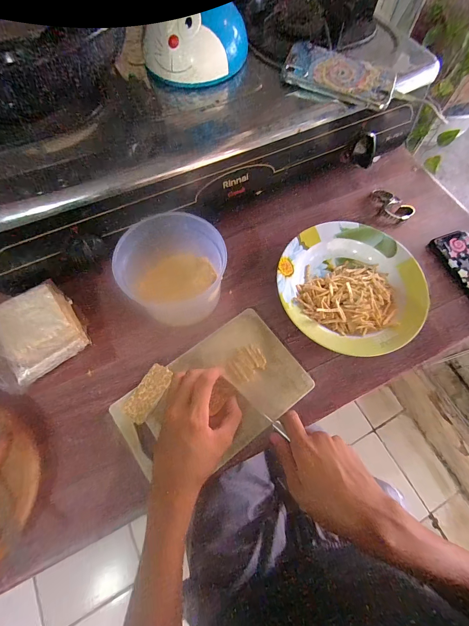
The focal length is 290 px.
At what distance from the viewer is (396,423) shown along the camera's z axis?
44.23 inches

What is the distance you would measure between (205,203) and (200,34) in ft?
0.660

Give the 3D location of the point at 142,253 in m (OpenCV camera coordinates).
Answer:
(-0.128, -0.083, 0.403)

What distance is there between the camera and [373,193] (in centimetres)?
52.0

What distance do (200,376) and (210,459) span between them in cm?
9.4

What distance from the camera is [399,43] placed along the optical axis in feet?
2.226

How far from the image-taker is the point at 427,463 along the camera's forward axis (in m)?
1.085

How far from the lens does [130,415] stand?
376mm

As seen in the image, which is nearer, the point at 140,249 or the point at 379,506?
the point at 379,506

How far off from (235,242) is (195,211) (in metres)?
0.078

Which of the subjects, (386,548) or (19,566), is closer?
(386,548)

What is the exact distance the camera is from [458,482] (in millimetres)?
1038

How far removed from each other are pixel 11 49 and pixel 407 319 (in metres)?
0.613

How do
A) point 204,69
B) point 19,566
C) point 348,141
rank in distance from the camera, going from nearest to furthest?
1. point 19,566
2. point 204,69
3. point 348,141

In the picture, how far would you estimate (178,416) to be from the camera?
327mm

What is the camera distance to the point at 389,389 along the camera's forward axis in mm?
1140

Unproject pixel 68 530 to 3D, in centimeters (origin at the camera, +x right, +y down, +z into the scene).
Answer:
(-19.6, 25.7, 34.0)

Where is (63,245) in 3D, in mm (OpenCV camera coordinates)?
(-223, -87, 376)

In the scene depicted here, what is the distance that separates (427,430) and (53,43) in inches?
55.31

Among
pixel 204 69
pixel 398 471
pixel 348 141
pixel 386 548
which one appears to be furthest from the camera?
pixel 398 471

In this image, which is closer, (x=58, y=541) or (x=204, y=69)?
(x=58, y=541)

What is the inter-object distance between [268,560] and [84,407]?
12.54 inches

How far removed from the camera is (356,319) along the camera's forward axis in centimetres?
42.4
